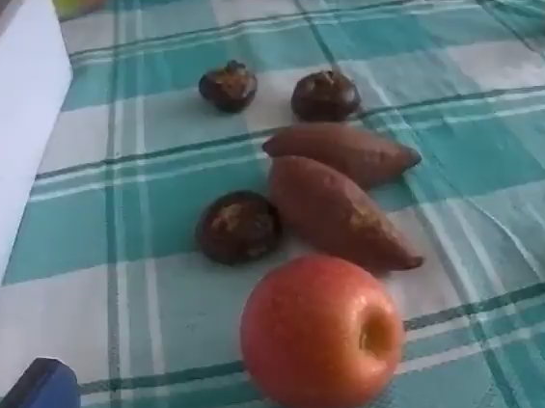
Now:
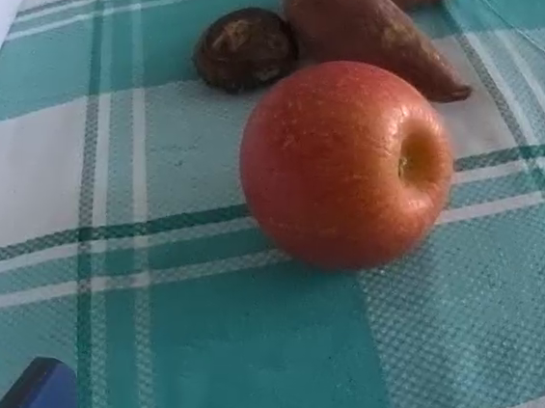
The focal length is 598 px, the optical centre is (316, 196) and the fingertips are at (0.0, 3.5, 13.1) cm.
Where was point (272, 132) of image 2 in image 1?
[263, 323]
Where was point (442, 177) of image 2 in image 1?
[394, 346]
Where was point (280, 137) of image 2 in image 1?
[269, 327]
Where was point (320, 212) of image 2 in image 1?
[302, 377]
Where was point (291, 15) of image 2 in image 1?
[275, 200]
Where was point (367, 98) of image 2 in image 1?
[334, 294]
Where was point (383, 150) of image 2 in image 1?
[347, 332]
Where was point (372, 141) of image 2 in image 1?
[339, 327]
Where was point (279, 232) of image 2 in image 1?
[271, 389]
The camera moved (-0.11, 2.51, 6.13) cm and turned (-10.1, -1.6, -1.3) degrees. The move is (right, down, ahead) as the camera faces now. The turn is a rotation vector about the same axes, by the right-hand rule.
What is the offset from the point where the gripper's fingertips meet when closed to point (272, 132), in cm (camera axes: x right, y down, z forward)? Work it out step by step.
Match in image 1: (263, 323)
Lens distortion: small
Without the rotation = (263, 323) rotated by (10.1, 1.6, 1.3) degrees = (279, 215)
Parallax in y = 215 - 132 = 83 px
Pixels from centre = 215 - 196 = 19 px
Depth = (focal length × move down - pixels from centre × move ahead) / parallax = (598 × 2.51 - 19 × 6.13) / 83 = (1500.98 - 116.47) / 83 = 1384.51 / 83 = 16.7 cm
Right of the camera = (x - centre x) × depth / focal length = (272 - 316) × 16.7 / 598 = -1.2 cm
Down from the camera = (y - centre y) × depth / focal length = (132 - 196) × 16.7 / 598 = -1.8 cm
From the fingertips = (right, down, depth) - fingertips = (-1.2, -1.8, 16.7) - (0.0, 3.5, 13.1) = (-1.2, -5.3, 3.6) cm
Between the fingers? no
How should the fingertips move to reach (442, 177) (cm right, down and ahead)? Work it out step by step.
Match in image 1: (394, 346)
Lens distortion: too large to triangulate
Depth by eye ≈ 18.5 cm
Right of the camera = (x - centre x) × depth / focal length = (442 - 316) × 18.5 / 598 = 3.9 cm
Down from the camera = (y - centre y) × depth / focal length = (177 - 196) × 18.5 / 598 = -0.6 cm
From the fingertips = (right, down, depth) - fingertips = (3.9, -0.6, 18.5) - (0.0, 3.5, 13.1) = (3.9, -4.1, 5.4) cm
Between the fingers? no
